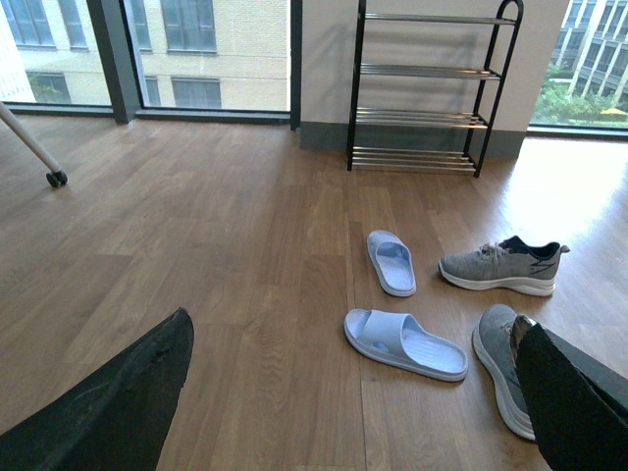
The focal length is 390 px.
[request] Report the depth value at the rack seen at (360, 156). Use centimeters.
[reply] Its depth is about 159.6 centimeters.
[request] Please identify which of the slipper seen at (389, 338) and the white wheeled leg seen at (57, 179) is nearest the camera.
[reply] That would be the slipper.
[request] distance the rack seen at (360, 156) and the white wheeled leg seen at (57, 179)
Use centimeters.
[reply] Straight line: 111.6 centimeters.
